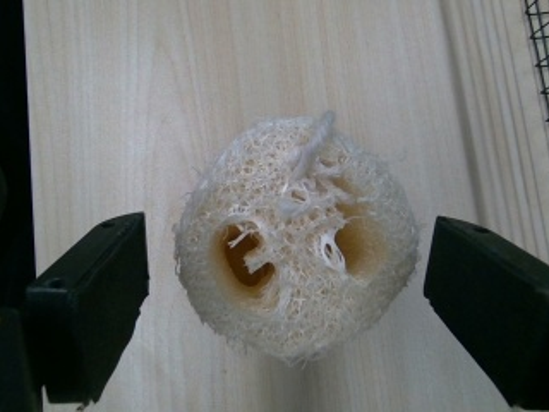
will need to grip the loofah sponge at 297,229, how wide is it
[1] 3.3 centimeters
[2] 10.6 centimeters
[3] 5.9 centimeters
[3] 5.9 centimeters
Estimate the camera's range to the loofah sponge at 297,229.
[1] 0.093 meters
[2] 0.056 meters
[1] 0.093 meters
